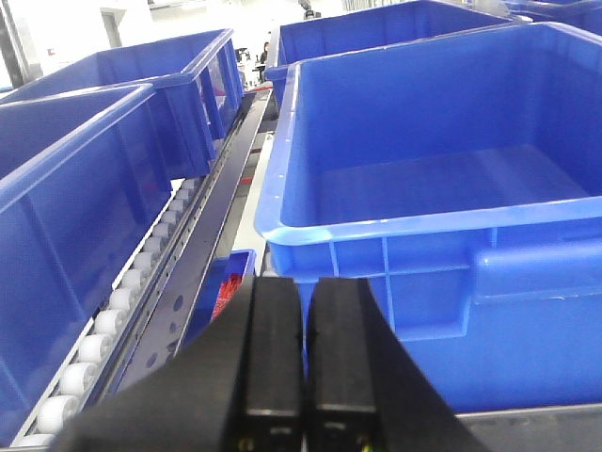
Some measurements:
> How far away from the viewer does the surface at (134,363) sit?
15.5 inches from the camera.
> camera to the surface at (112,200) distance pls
I'd say 21.0 inches.
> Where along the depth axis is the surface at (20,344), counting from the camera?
14.9 inches from the camera.
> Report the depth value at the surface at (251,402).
Around 3.1 inches.
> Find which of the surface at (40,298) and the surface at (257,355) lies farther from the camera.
It would be the surface at (40,298).
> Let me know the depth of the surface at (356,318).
It's about 3.8 inches away.
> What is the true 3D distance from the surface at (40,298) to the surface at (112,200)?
Approximately 6.1 inches.
